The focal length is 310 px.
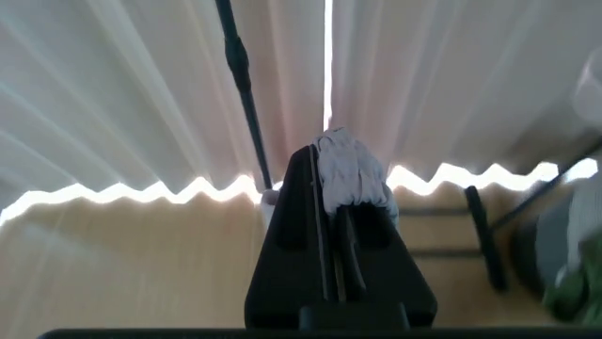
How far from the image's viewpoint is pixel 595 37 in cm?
59.1

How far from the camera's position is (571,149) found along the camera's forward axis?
2.978 feet

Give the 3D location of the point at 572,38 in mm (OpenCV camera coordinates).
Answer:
(545, -259, 596)

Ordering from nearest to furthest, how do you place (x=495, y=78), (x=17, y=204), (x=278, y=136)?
1. (x=495, y=78)
2. (x=278, y=136)
3. (x=17, y=204)

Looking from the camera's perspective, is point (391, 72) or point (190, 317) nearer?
point (391, 72)

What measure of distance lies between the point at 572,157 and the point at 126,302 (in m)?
1.58

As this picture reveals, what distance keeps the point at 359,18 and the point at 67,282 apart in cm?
133.2

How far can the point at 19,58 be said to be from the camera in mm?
638

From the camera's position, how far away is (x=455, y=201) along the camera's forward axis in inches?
46.22

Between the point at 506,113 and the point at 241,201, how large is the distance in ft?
3.09

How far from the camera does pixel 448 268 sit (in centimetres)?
107.8

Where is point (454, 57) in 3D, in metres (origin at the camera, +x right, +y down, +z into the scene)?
(0.336, -0.237, 0.645)

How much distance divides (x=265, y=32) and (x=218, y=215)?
78.4 centimetres

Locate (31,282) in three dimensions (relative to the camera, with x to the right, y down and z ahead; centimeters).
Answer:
(-100.3, 42.8, 113.3)

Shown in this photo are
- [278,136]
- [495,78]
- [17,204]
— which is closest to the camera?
[495,78]

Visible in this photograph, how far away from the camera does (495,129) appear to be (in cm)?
84.6

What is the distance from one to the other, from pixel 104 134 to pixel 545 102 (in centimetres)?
118.3

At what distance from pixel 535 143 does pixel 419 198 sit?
42.0 cm

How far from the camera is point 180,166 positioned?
1.08 m

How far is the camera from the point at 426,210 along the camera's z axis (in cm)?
117.4

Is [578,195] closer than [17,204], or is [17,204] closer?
[578,195]

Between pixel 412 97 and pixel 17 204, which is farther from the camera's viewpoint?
pixel 17 204

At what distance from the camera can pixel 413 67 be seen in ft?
2.21
